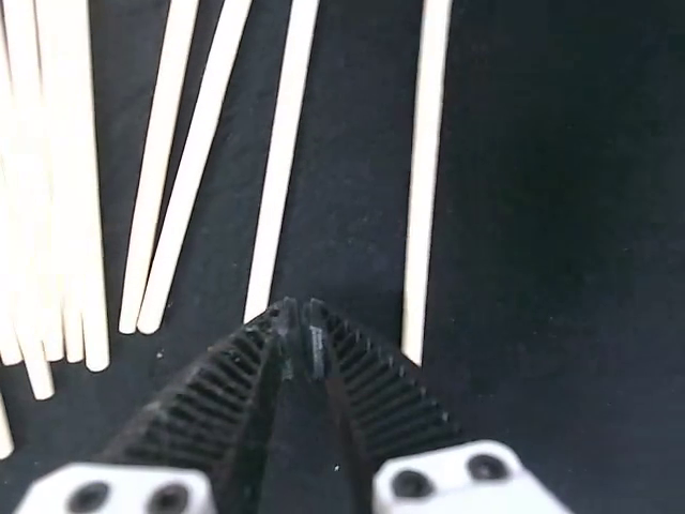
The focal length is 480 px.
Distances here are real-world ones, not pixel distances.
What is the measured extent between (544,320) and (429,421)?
9.3 centimetres

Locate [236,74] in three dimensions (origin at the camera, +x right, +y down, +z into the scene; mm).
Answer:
(-26, -46, 128)

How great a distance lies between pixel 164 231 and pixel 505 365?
0.12 m

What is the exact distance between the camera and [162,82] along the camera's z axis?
0.408ft

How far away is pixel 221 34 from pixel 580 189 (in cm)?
11.6

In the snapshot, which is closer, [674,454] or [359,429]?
[359,429]

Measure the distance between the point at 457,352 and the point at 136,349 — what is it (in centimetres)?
10.2

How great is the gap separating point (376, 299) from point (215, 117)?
72mm

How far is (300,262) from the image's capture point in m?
0.15

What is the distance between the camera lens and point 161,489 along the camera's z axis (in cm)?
7.2

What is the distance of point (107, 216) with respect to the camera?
0.13m

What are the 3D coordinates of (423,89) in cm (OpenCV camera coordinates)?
(2.4, -4.5, 13.6)

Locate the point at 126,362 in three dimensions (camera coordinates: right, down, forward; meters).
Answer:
(-0.062, 0.033, 0.145)

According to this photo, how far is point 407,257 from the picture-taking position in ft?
0.49

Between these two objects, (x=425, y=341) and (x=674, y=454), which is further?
(x=674, y=454)

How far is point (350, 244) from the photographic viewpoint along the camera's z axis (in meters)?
0.15

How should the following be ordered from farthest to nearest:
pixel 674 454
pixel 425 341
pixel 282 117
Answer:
1. pixel 674 454
2. pixel 425 341
3. pixel 282 117

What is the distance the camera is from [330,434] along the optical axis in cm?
16.6

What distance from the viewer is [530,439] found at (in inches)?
7.15

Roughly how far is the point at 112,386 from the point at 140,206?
5.7 centimetres

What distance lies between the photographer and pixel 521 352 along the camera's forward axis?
168 millimetres

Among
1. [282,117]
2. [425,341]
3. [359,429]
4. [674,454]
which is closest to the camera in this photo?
[359,429]

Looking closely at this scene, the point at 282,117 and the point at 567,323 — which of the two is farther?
the point at 567,323
